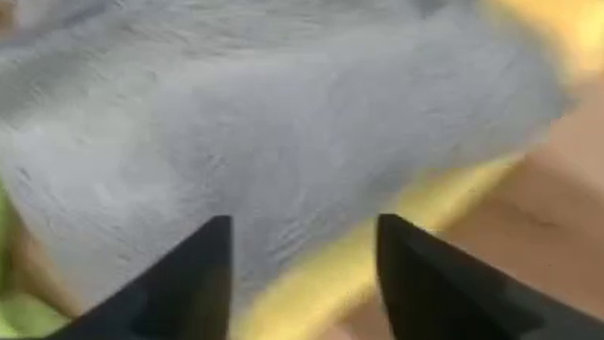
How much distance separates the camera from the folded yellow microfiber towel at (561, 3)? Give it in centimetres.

14.9 centimetres

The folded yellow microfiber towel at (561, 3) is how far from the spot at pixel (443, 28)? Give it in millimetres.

37 millimetres

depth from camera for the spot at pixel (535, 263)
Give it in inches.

6.2 inches

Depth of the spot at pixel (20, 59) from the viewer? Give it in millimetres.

169 millimetres

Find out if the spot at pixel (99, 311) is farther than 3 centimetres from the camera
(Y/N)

Y

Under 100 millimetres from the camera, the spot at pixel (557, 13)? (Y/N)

N

